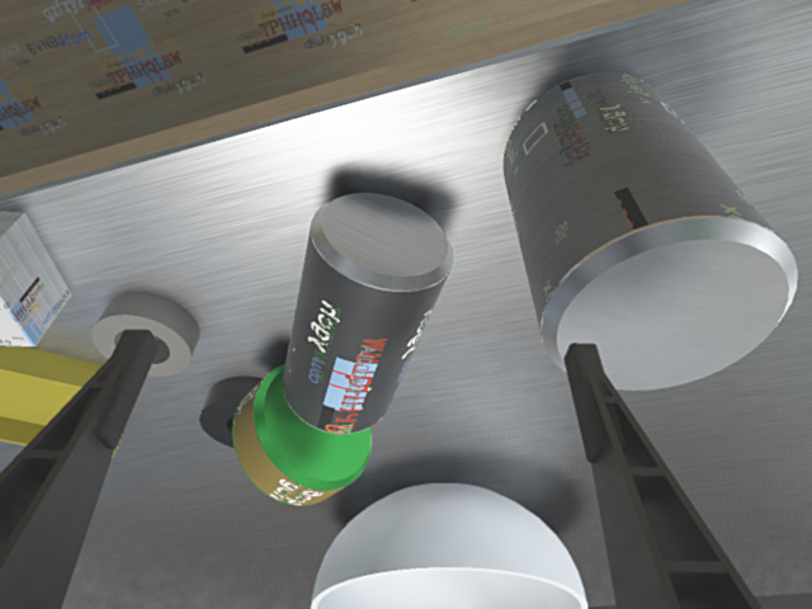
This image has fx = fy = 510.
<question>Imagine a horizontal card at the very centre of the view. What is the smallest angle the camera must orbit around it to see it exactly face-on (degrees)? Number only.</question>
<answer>44</answer>
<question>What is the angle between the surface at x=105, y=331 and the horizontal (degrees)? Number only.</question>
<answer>0</answer>
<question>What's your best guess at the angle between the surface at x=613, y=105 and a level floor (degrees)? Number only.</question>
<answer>90</answer>
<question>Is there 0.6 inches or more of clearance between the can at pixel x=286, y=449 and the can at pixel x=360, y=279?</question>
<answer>no</answer>
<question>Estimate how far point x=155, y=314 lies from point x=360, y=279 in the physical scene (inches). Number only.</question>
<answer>6.1</answer>
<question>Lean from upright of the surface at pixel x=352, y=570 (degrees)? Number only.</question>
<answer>2</answer>
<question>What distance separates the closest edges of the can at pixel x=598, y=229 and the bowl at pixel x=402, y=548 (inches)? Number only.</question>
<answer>9.4</answer>
